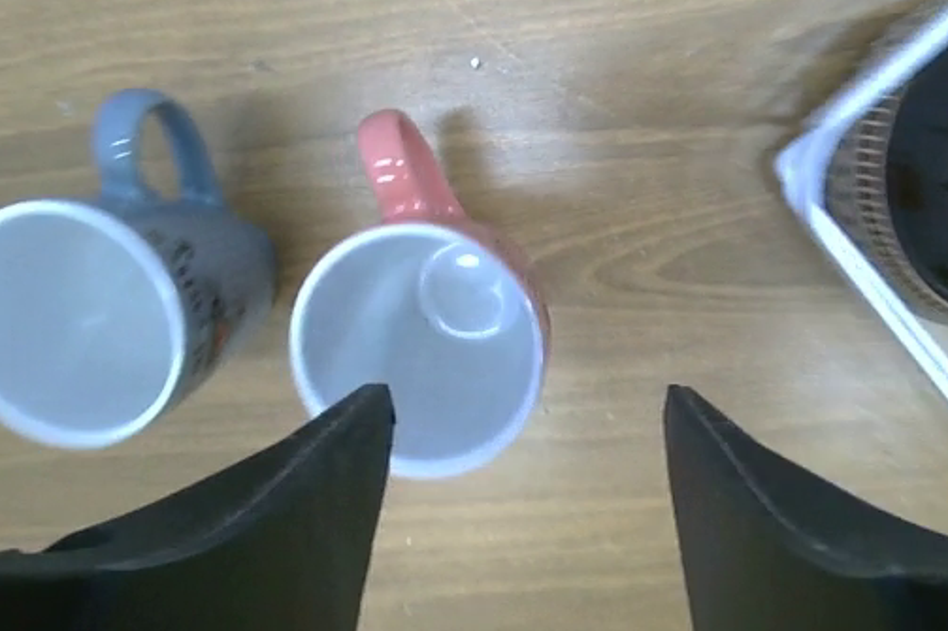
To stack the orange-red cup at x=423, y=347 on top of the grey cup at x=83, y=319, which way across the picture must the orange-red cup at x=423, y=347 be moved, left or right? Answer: Left
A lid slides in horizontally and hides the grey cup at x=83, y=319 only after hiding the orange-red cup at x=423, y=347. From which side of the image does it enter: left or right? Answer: Right
